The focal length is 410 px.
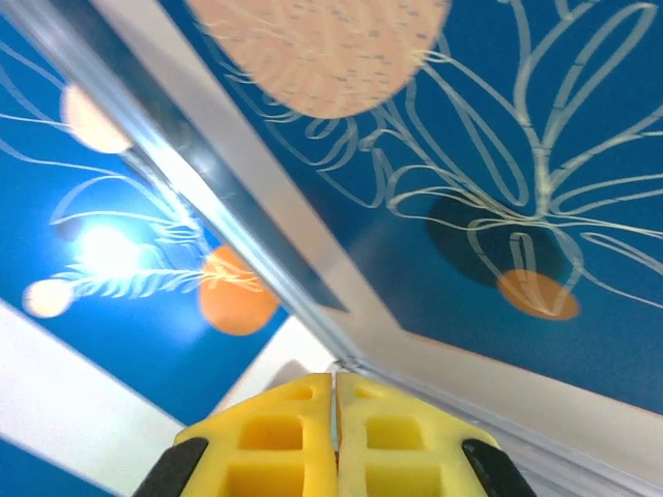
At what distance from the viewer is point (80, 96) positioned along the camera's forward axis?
53.2 cm

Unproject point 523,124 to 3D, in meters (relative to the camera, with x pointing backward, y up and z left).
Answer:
(-0.219, 0.067, -0.105)

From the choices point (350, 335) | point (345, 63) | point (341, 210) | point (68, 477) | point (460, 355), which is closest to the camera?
point (345, 63)

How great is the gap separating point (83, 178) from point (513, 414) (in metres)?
0.653

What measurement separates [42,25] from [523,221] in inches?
22.74

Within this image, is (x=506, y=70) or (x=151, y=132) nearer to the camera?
(x=506, y=70)

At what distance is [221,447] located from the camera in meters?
0.062

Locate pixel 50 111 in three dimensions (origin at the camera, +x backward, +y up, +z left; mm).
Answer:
(-515, 176, 357)

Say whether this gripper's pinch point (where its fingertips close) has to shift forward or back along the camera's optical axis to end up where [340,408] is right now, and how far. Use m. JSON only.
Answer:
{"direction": "back", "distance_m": 0.020}

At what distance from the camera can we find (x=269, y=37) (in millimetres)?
295

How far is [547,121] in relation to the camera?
209 mm

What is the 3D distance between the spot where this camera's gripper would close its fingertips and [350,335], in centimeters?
67.1

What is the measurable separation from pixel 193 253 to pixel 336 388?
1.945ft

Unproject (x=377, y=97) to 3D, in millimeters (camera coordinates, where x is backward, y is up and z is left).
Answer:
(-272, 101, -32)

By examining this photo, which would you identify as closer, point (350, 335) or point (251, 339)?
point (251, 339)

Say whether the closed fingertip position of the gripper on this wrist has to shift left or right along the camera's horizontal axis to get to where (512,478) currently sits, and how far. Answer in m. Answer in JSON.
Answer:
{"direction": "right", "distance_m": 0.024}

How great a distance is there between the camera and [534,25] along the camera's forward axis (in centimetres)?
18.0

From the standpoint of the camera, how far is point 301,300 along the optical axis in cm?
72.7

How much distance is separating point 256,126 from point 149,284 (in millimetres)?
327

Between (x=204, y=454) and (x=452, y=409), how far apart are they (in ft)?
2.076

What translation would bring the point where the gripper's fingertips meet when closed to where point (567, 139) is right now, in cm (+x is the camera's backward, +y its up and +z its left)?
(-11.5, 9.0, -12.2)

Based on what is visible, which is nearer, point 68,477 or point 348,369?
point 68,477

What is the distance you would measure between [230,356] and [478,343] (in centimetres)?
41.5

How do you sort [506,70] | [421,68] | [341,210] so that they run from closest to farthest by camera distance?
[506,70] → [421,68] → [341,210]

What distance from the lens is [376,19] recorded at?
229 mm

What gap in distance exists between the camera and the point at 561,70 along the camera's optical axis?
0.186 m

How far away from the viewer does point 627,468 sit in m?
0.440
